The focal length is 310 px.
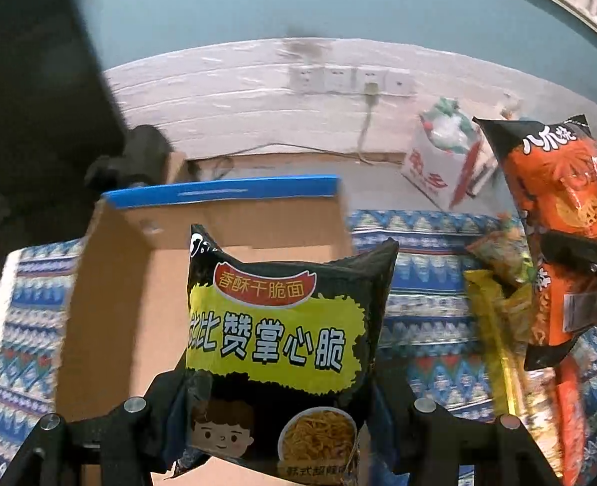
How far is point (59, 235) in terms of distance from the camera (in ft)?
1.789

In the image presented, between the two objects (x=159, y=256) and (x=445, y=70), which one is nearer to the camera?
(x=159, y=256)

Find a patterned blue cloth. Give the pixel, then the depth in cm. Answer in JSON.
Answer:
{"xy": [425, 249], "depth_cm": 34.7}

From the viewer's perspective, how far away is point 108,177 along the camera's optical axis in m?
0.683

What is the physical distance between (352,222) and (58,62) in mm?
708

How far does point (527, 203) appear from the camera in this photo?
0.147m

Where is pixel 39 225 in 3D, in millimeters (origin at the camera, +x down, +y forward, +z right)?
(-50, 475, -541)

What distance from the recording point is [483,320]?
292 mm

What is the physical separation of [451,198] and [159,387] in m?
0.889

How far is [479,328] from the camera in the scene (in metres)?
0.296

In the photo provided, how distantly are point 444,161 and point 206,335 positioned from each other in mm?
769

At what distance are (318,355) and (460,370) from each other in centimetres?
27.6

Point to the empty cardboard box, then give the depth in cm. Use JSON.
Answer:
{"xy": [121, 309], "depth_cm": 27.3}

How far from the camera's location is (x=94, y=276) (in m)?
0.235

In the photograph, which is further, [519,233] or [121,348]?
[519,233]

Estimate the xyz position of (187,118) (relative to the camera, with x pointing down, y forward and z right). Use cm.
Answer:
(-37.3, 81.0, -32.0)

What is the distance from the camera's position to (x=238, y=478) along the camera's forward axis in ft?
0.722

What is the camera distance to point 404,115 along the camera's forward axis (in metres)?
0.836

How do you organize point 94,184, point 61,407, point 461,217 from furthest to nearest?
point 94,184, point 461,217, point 61,407

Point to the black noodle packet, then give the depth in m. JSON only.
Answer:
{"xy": [280, 354], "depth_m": 0.082}
